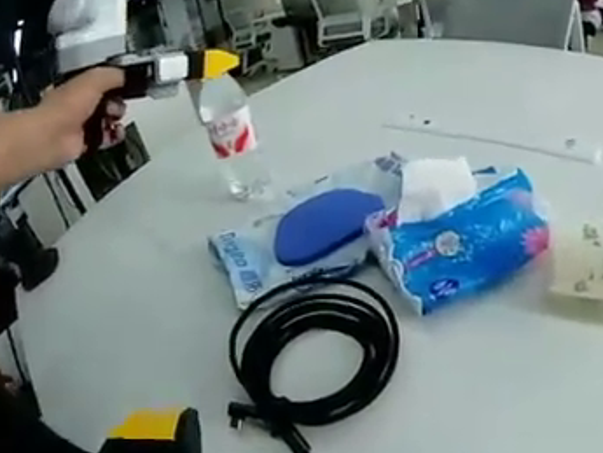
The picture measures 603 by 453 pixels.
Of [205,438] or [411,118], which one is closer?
[205,438]

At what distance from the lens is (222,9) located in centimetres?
483.3

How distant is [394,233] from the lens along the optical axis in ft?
0.831

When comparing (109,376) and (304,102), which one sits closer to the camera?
(109,376)

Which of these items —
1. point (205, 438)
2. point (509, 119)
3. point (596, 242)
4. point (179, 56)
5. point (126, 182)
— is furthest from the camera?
point (126, 182)

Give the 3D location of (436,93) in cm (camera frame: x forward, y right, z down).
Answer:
(58.7, 22.2, -23.6)

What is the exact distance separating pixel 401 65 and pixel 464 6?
50.6cm

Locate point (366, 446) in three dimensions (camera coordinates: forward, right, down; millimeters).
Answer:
(193, 32, 132)

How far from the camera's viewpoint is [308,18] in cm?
326.2

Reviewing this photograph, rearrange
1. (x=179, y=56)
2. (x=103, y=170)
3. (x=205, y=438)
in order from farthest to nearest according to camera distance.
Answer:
(x=103, y=170), (x=179, y=56), (x=205, y=438)

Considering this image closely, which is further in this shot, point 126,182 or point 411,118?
point 126,182

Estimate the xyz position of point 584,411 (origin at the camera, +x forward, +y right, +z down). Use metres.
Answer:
(0.152, 0.161, 0.112)

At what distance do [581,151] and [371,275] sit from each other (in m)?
0.309

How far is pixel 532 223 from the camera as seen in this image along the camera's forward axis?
0.250 m

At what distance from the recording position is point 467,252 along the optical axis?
25.0cm

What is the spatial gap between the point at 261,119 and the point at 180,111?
1707 mm

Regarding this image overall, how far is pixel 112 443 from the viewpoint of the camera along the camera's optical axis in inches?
3.09

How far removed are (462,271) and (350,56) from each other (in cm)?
89.2

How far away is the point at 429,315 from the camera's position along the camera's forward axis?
0.252 m

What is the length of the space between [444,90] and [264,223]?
0.425 metres

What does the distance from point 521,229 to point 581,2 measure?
104.46 inches

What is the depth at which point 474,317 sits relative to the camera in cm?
23.6

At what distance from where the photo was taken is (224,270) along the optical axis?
372 millimetres
